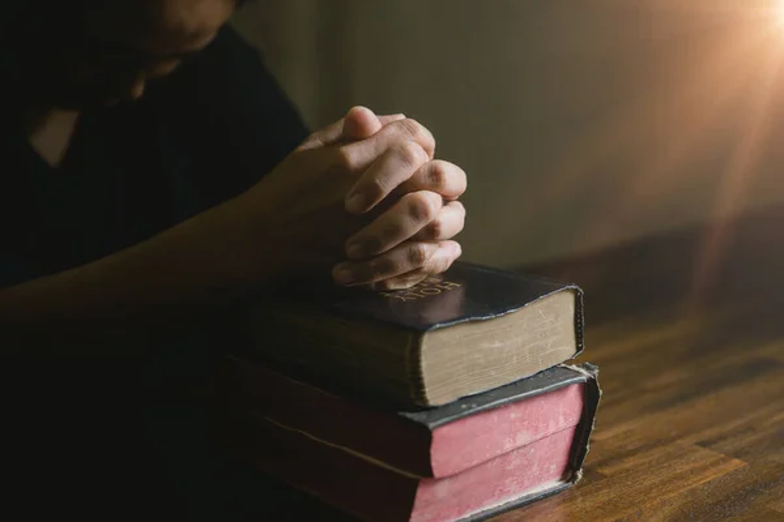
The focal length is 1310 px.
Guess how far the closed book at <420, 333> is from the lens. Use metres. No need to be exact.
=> approx. 0.64m
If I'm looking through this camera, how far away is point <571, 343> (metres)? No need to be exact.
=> approx. 0.72m
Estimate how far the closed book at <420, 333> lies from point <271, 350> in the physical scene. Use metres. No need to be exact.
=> approx. 0.12m
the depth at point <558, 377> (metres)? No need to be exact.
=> approx. 0.70m
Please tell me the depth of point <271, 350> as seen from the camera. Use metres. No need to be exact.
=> approx. 0.72m
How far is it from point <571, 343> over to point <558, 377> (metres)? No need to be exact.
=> approx. 0.03m
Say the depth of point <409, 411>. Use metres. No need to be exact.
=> approx. 0.64m
